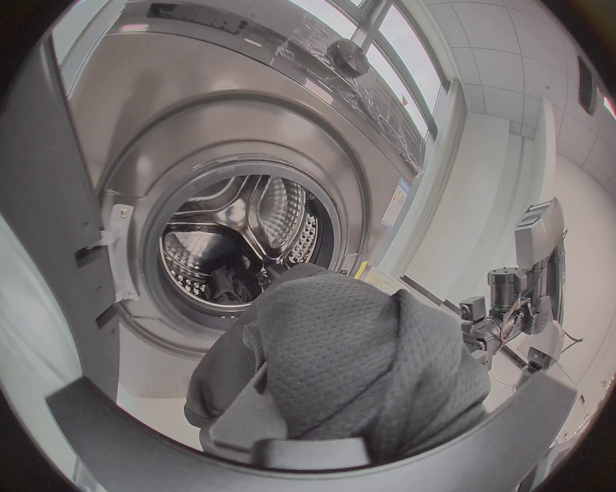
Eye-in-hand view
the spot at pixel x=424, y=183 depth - 61.4 in
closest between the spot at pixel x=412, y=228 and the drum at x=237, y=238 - The drum at x=237, y=238
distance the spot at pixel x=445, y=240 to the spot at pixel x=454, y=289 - 27.4 in
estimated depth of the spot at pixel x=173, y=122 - 4.3 in
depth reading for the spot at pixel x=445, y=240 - 72.6 in
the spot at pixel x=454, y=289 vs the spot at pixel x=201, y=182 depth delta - 64.2 in
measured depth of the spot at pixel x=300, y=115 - 6.6 in
